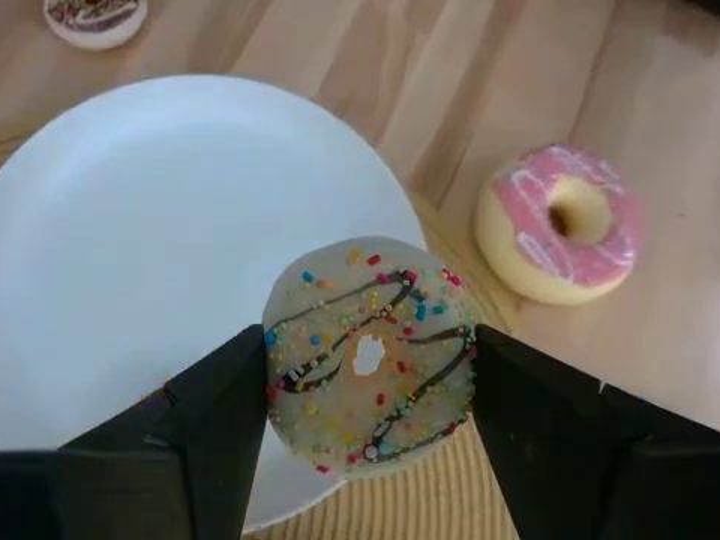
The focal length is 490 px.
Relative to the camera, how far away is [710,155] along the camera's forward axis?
1.004ft

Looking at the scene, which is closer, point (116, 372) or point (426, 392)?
point (426, 392)

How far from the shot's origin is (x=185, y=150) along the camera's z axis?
23.2 centimetres

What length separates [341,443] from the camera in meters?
0.093

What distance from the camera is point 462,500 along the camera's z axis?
22.6cm

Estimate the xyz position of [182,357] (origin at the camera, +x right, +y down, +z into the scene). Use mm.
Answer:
(-79, 39, 212)

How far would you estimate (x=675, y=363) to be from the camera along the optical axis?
268 millimetres

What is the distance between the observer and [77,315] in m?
0.205

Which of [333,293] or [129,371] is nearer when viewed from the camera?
[333,293]

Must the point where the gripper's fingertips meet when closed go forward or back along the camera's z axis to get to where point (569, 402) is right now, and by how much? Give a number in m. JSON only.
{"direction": "back", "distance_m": 0.039}

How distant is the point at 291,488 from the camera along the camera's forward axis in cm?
19.8

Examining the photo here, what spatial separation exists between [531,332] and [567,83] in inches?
6.04

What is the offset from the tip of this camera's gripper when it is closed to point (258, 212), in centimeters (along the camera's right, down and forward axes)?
(-5.3, -4.7, 12.4)

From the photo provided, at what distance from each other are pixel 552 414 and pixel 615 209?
0.205m

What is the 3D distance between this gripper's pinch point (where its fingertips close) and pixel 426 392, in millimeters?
17

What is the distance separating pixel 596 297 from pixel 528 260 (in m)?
0.042

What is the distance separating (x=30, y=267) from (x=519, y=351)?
20.2 centimetres

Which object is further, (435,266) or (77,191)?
(77,191)

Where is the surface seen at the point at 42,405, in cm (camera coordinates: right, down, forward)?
(-12.8, 5.5, 18.8)

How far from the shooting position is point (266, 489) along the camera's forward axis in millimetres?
199

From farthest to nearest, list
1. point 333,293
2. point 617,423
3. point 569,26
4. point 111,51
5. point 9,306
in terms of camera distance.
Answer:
point 569,26 → point 111,51 → point 9,306 → point 333,293 → point 617,423

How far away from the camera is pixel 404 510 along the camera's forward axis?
219 millimetres

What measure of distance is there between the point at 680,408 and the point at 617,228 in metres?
0.103

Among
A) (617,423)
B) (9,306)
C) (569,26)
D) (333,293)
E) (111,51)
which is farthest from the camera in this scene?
(569,26)

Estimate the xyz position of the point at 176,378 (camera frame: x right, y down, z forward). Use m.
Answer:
(-0.029, 0.017, 0.075)

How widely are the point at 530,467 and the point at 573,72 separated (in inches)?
11.19

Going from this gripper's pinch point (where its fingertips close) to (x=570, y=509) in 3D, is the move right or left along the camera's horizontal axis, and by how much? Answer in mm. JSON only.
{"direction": "right", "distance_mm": 26}
